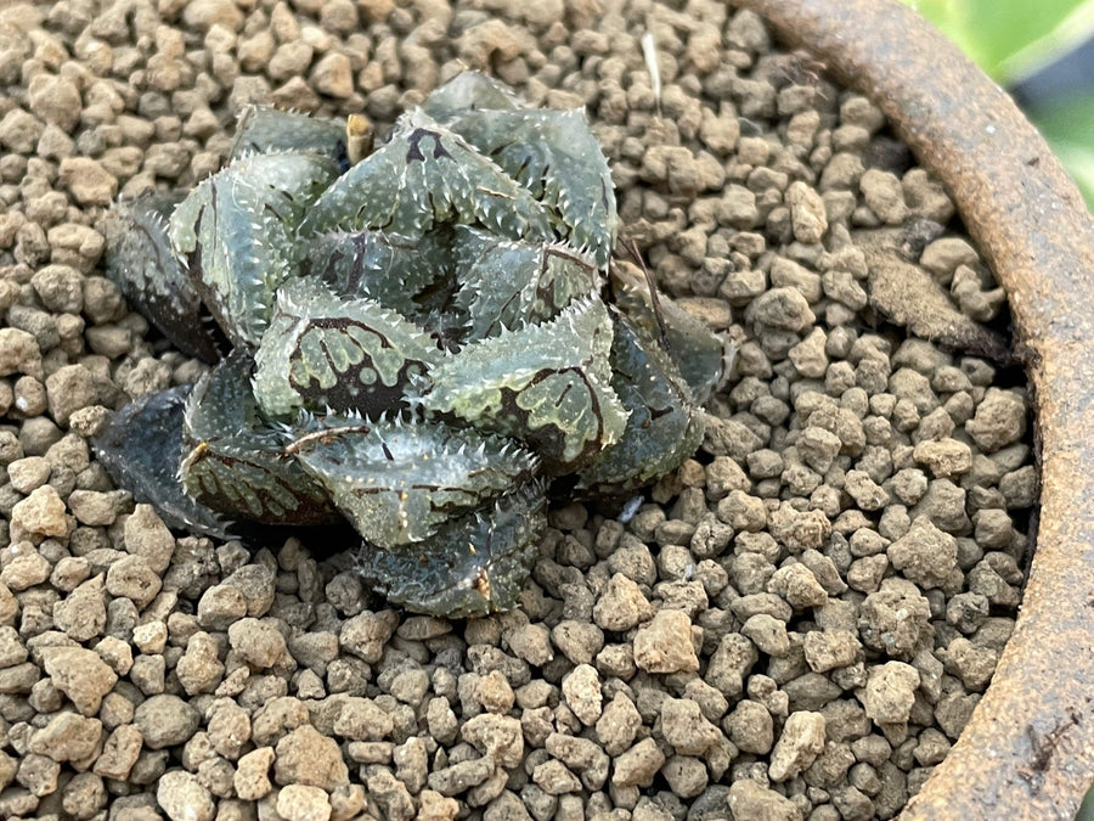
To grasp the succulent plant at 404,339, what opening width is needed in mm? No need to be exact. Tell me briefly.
Probably around 49 millimetres.
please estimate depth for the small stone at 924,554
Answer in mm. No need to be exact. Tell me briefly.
I'd say 145 millimetres.
